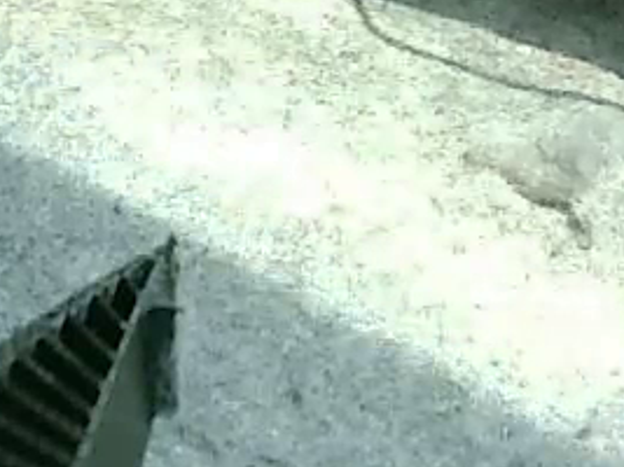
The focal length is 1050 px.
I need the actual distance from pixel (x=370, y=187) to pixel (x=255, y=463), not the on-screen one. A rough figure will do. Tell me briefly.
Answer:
Best guess: 9cm.
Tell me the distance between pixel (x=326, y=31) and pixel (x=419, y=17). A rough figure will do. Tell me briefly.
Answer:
Straight line: 3cm.
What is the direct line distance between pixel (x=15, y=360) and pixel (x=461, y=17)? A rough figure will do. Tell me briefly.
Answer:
Just about 27cm.
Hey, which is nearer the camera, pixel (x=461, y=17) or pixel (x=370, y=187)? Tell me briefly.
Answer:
Closer: pixel (x=370, y=187)
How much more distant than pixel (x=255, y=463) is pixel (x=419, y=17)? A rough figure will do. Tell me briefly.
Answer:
Pixel (x=419, y=17) sits 10cm further back.
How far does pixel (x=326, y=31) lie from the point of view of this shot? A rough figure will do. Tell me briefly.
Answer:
It's 34cm away.
